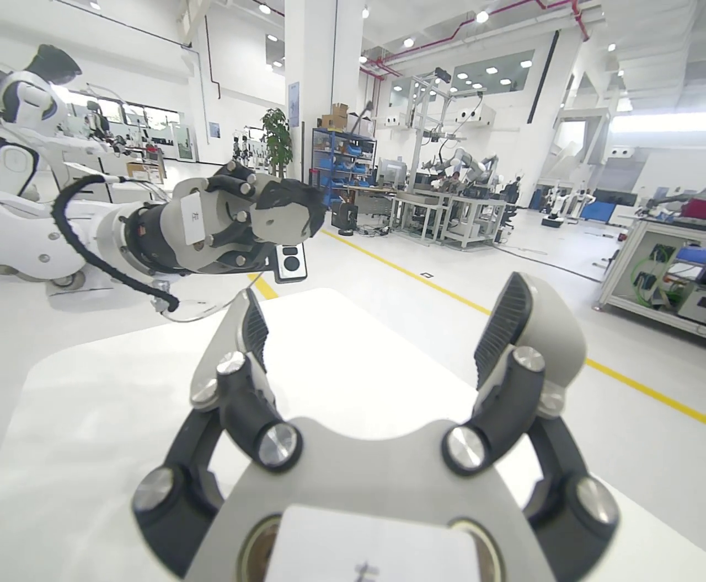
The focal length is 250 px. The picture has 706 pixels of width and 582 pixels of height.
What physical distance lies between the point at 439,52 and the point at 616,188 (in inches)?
209.01

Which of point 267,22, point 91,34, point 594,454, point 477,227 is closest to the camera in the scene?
point 594,454

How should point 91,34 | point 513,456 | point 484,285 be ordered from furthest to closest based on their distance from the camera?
1. point 91,34
2. point 484,285
3. point 513,456

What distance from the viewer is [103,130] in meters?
3.660

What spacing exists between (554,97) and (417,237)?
4.626 m

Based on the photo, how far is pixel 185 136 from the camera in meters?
5.735

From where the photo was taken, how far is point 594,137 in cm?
537.2

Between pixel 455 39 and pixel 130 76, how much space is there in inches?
283.30

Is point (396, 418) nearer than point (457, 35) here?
Yes

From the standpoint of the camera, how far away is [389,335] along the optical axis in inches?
24.83

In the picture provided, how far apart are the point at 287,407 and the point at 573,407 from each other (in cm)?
159.9

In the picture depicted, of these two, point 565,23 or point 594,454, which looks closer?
point 594,454

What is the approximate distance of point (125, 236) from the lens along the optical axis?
0.648 ft

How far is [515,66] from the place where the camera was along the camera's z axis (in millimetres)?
5555

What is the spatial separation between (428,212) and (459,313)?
2.263 meters

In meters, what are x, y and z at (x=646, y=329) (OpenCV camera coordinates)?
(2.450, 0.518, 2.210)

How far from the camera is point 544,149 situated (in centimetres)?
556.9

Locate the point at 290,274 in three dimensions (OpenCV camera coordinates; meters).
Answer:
(-0.096, 0.002, 0.284)

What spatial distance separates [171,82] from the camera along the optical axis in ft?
18.086

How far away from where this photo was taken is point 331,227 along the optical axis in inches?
160.47

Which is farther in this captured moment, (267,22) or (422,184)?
(267,22)

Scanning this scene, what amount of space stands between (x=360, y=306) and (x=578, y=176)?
21.913 feet

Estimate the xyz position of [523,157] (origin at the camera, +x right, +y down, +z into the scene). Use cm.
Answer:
(352.3, -271.2, 577.9)
